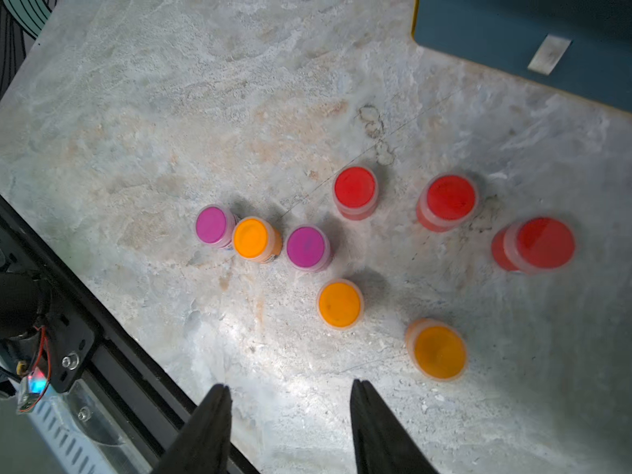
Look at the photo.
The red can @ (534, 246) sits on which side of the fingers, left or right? right
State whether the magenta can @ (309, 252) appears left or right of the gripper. right
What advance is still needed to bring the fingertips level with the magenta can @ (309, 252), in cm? 11.7 cm
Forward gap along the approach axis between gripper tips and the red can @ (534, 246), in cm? 8.3 cm
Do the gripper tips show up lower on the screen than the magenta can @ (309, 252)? yes
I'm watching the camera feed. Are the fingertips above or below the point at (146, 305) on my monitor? below
